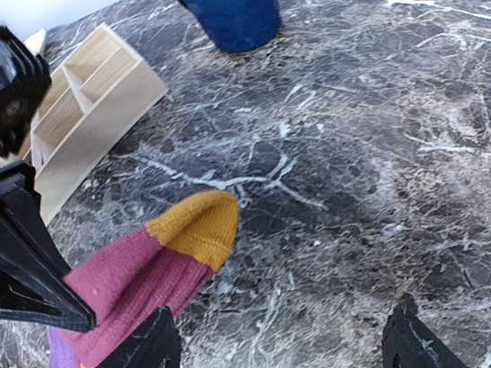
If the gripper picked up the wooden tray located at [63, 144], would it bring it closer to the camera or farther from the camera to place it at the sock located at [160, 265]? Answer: Closer.
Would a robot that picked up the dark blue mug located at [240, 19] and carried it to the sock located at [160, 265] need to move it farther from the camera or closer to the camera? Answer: Closer.
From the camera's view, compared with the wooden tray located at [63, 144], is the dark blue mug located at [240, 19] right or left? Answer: Right.
